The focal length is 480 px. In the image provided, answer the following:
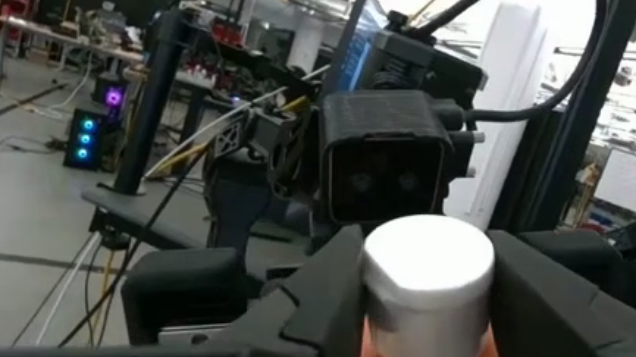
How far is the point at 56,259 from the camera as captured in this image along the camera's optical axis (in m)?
2.596

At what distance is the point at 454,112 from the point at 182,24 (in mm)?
927

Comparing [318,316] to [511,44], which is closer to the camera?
[318,316]

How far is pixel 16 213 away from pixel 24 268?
0.603 meters

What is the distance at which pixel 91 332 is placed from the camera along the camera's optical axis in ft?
4.093

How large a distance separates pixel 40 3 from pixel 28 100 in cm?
94.0

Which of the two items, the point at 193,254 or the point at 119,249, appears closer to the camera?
the point at 193,254

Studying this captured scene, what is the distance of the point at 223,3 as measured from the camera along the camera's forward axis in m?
4.785

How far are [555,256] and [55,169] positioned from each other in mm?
4050

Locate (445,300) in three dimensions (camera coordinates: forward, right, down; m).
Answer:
(0.083, 0.023, 0.022)

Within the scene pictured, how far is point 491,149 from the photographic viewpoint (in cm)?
413.5

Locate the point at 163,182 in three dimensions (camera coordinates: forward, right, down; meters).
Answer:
(1.157, -0.351, 0.009)

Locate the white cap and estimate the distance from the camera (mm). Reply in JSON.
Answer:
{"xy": [426, 275], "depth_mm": 85}

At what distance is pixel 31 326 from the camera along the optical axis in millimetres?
2072

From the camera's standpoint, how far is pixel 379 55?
0.773ft

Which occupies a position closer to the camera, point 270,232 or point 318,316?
point 318,316

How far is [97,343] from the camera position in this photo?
1263 mm

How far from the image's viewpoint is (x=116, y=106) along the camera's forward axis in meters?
4.275
